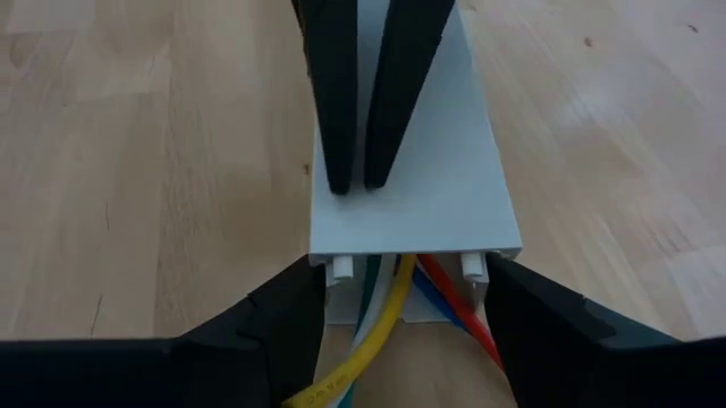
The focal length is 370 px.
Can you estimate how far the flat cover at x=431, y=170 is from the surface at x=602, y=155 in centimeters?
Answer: 11.0
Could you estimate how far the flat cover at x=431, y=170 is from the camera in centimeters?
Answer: 10.4
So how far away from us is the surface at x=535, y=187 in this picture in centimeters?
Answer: 15.7
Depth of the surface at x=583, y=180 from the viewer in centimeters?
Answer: 16.0
